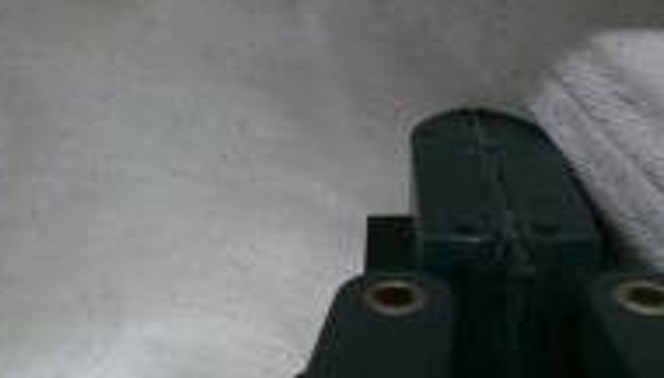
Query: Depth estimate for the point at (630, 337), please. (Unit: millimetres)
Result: ~65 mm
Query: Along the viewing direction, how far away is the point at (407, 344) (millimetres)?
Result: ~67 mm
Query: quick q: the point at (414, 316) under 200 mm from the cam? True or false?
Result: true
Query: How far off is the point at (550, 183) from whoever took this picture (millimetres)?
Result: ~90 mm
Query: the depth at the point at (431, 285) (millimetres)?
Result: ~75 mm
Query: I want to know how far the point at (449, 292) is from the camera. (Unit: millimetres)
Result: ~74 mm
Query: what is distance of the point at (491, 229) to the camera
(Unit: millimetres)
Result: ~82 mm
